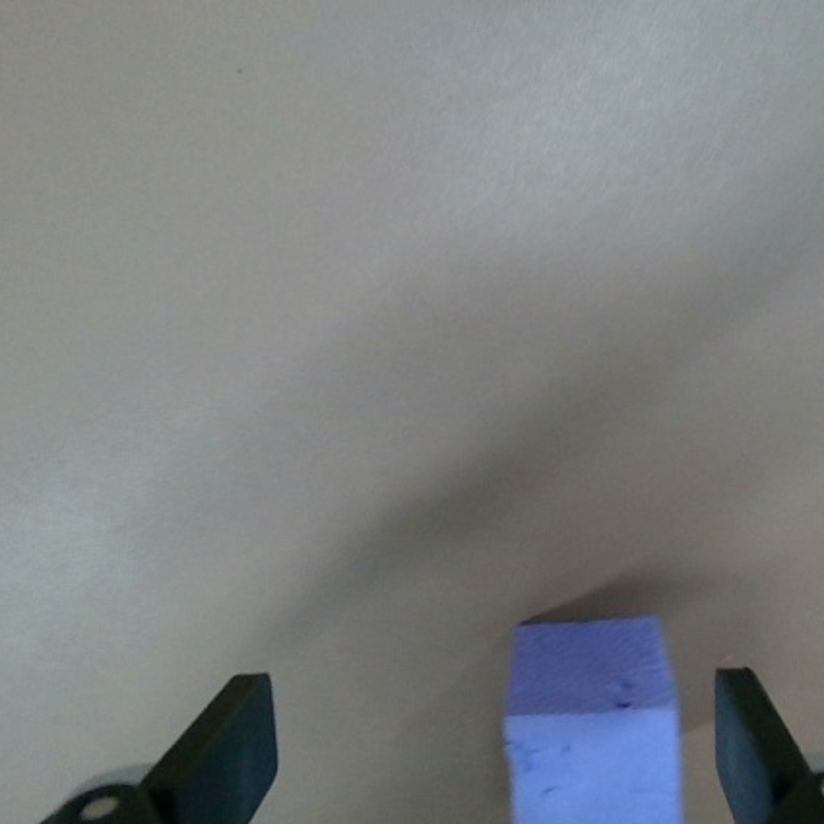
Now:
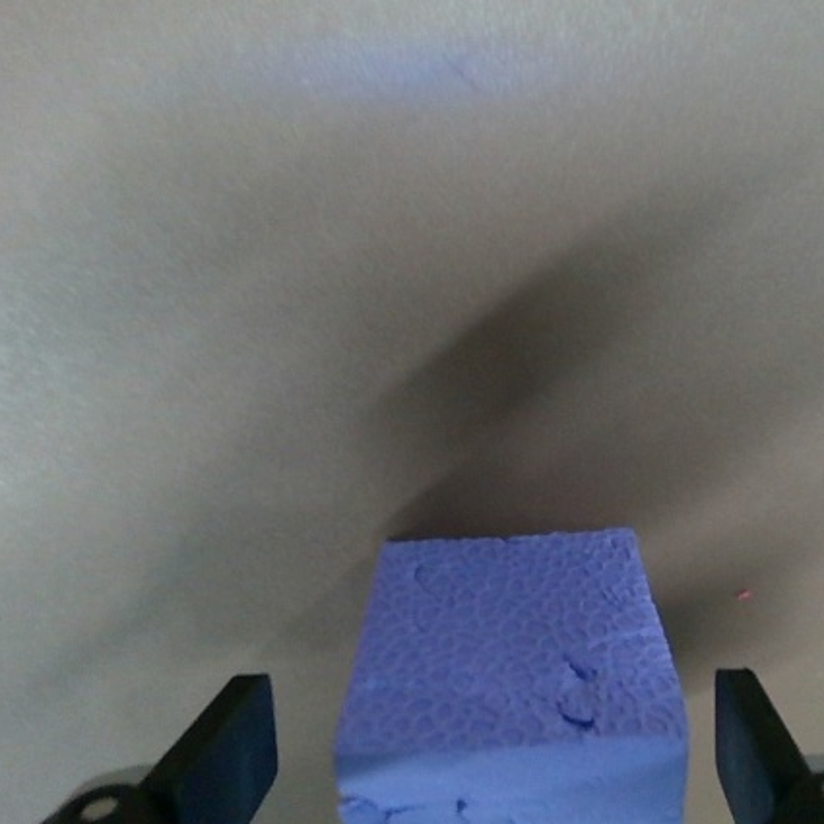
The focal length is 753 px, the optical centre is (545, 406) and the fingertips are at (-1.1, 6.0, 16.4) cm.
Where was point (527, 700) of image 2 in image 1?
[597, 695]
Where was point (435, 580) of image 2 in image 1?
[546, 644]
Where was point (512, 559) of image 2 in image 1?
[587, 633]
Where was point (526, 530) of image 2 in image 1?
[594, 617]
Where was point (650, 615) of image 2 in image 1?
[664, 658]
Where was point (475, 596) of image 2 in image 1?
[569, 650]
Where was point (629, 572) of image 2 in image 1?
[653, 638]
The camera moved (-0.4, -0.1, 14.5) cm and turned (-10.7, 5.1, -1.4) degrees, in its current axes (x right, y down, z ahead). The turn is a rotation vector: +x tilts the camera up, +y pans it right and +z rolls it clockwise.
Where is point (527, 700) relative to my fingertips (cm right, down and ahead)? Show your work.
Match in image 1: (597, 695)
Lens distortion: small
With the camera's turn undone = (597, 695) rotated by (10.7, -5.1, 1.4) degrees = (524, 543)
Shift in y = 543 - 700 = -157 px
Pixels from centre = 543 - 406 = 137 px
Depth = (focal length × move down - pixels from centre × move ahead) / shift = (753 × (-0.1) - 137 × 14.5) / (-157) = (-75.3 - 1986.5) / (-157) = -2061.8 / (-157) = 13.1 cm
Right of the camera = (x - centre x) × depth / focal length = (527 - 545) × 13.1 / 753 = -0.3 cm
Down from the camera = (y - centre y) × depth / focal length = (700 - 406) × 13.1 / 753 = 5.1 cm
Offset = (right, down, depth) - fingertips = (-0.3, 5.1, 13.1) - (-1.1, 6.0, 16.4) = (0.8, -0.9, -3.3) cm
Between the fingers? maybe
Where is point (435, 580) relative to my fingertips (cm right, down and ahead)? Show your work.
Match in image 1: (546, 644)
Lens distortion: small
With the camera's turn undone = (546, 644) rotated by (10.7, -5.1, 1.4) degrees = (476, 496)
Shift in y = 496 - 580 = -84 px
Pixels from centre = 496 - 406 = 90 px
Depth = (focal length × move down - pixels from centre × move ahead) / shift = (753 × (-0.1) - 90 × 14.5) / (-84) = (-75.3 - 1305) / (-84) = -1380.3 / (-84) = 16.4 cm
Right of the camera = (x - centre x) × depth / focal length = (435 - 545) × 16.4 / 753 = -2.4 cm
Down from the camera = (y - centre y) × depth / focal length = (580 - 406) × 16.4 / 753 = 3.8 cm
Offset = (right, down, depth) - fingertips = (-2.4, 3.8, 16.4) - (-1.1, 6.0, 16.4) = (-1.3, -2.2, 0.0) cm
Between the fingers? no
